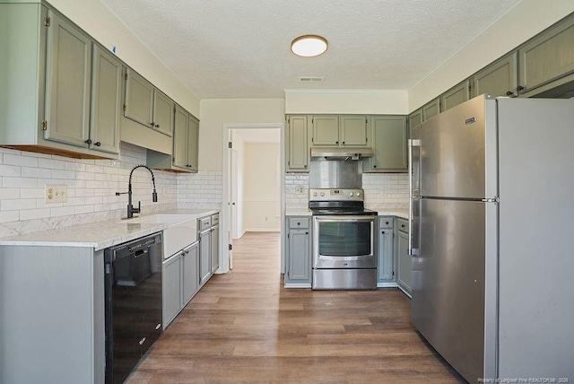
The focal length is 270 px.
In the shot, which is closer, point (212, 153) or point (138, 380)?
point (138, 380)

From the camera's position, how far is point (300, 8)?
6.37ft

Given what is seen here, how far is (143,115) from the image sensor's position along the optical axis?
2.38 meters

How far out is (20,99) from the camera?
1406mm

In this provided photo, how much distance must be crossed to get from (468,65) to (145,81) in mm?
2838

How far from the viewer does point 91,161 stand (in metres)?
2.17

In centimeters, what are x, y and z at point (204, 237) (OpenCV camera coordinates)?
(-94, 52, 313)

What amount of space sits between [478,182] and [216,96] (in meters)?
3.27

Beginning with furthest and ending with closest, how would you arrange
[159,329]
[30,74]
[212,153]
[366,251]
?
[212,153] > [366,251] > [159,329] > [30,74]

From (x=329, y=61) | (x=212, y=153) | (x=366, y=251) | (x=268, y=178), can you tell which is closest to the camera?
(x=329, y=61)

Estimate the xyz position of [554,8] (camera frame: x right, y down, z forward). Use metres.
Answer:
(1.58, -1.08, 1.61)

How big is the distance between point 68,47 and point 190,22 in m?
0.89

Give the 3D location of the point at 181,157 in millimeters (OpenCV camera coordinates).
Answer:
(-1249, -409, 3238)

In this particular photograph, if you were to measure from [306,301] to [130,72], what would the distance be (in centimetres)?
266

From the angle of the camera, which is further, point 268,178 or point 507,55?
point 268,178

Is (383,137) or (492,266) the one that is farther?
(383,137)

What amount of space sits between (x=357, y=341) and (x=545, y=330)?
1159mm

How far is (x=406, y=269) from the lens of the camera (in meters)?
3.01

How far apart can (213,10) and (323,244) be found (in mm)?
2488

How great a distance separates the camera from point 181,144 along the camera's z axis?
10.6ft

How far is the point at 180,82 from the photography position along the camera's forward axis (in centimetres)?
321

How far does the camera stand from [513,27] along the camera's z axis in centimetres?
191

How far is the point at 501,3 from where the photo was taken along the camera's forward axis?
188 centimetres
